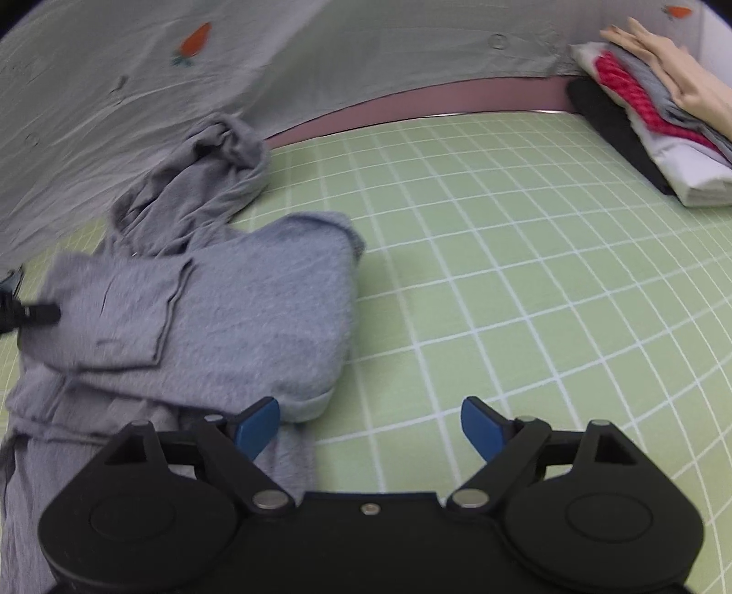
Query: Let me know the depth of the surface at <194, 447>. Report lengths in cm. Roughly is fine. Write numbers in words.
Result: Seven centimetres
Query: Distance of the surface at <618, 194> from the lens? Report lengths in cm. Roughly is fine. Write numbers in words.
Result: Twenty-nine centimetres
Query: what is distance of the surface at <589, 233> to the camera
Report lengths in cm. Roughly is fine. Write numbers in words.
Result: Twenty-six centimetres
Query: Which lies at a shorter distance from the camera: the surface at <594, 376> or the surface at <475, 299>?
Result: The surface at <594, 376>
